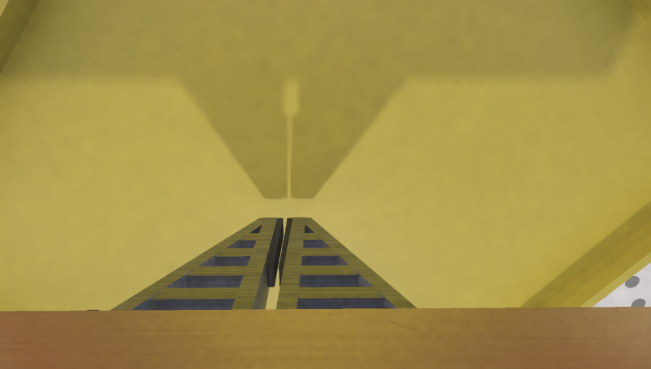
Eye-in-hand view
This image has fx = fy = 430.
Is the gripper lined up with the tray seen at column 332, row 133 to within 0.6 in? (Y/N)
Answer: N
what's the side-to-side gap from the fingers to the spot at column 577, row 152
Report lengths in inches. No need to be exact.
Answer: Right: 3 in
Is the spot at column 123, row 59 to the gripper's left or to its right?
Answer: Left
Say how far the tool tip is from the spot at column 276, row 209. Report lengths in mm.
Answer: About 10 mm
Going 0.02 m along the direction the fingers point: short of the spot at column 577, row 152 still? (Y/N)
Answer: N
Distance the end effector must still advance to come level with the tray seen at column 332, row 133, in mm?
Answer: About 8 mm
